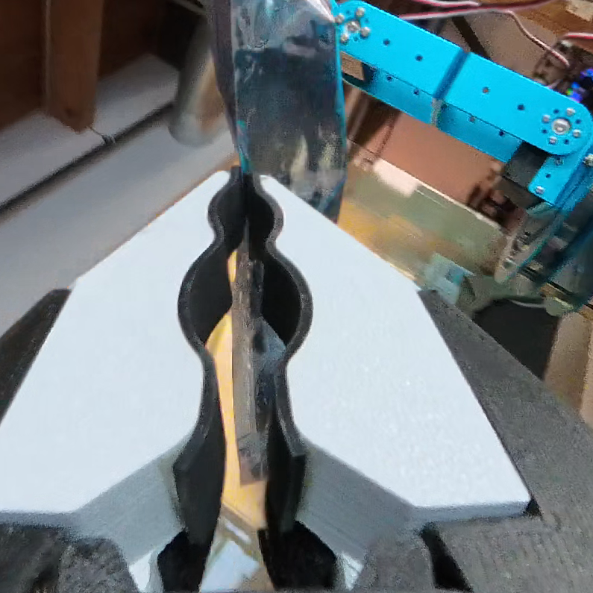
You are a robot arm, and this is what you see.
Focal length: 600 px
At what distance from the camera does pixel (135, 474) appear? -> Pixel (135, 474) sits about 0.069 m away.
depth of pixel (9, 524) -> The camera is 0.065 m from pixel (9, 524).
how far away is pixel (221, 572) from the camera in this shot -> I'd estimate 2.306 m.
How far is pixel (47, 111) from me, looking through this camera? -> The depth is 3.336 m.
what depth is pixel (197, 349) at -> Roughly 0.093 m from the viewpoint.
